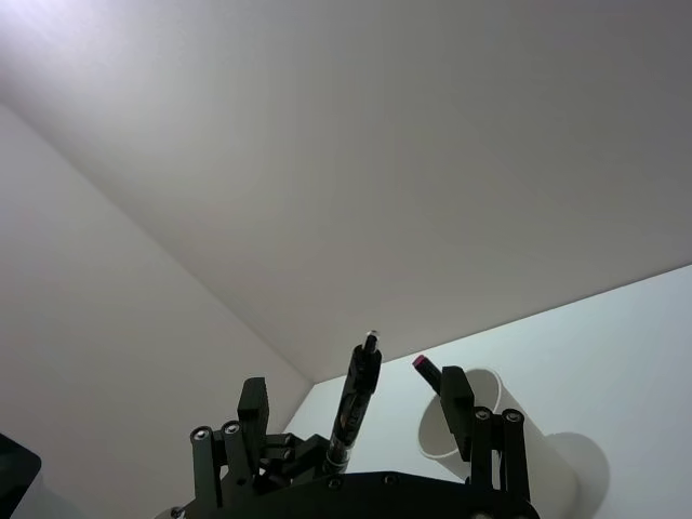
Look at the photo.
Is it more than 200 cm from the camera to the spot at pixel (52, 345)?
Nope
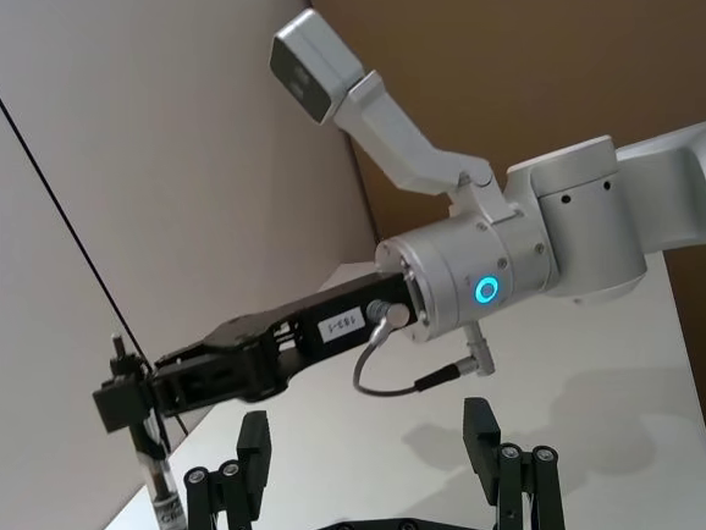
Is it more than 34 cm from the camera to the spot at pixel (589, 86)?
Yep
